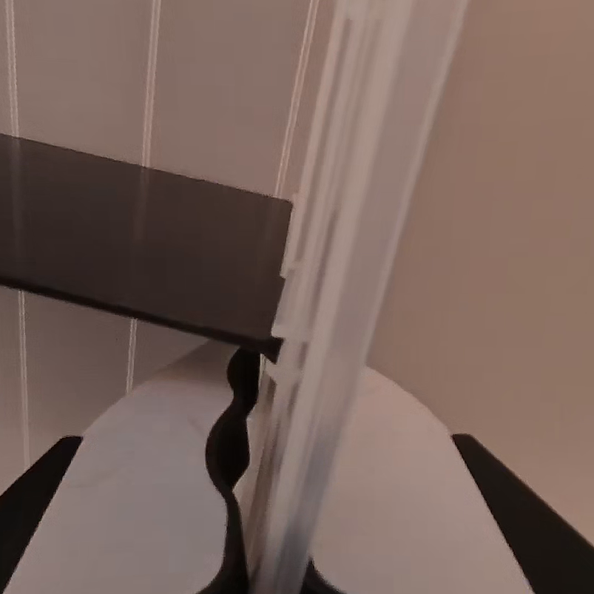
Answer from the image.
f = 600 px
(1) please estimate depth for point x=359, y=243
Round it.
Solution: 0.06 metres
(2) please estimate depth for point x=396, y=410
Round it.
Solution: 0.10 metres
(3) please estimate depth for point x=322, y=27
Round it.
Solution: 0.15 metres
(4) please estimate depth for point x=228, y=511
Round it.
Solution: 0.08 metres
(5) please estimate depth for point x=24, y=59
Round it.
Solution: 0.16 metres
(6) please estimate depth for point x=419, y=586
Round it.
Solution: 0.07 metres
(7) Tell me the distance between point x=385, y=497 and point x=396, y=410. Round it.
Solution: 0.02 metres
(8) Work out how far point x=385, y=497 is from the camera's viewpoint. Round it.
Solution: 0.08 metres
